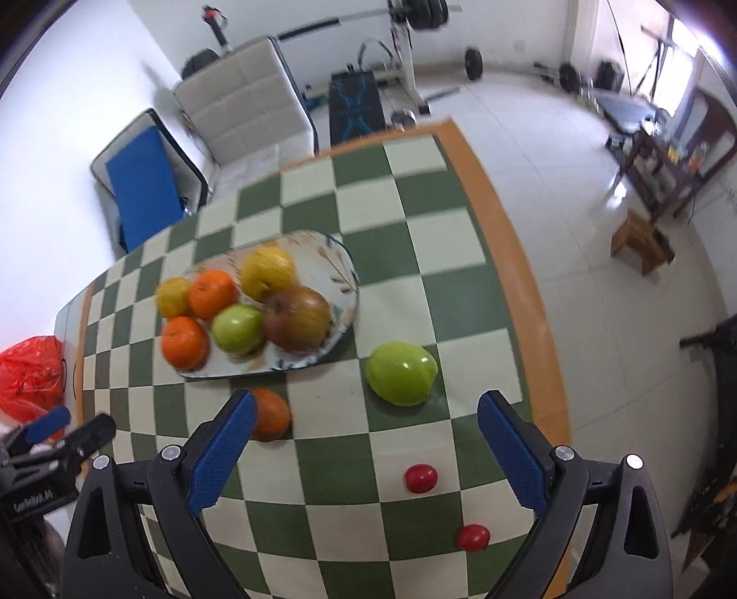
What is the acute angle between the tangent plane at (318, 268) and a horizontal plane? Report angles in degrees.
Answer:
16
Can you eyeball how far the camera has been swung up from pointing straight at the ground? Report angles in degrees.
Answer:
23
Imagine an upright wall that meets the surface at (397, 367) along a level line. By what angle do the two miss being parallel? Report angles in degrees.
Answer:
79
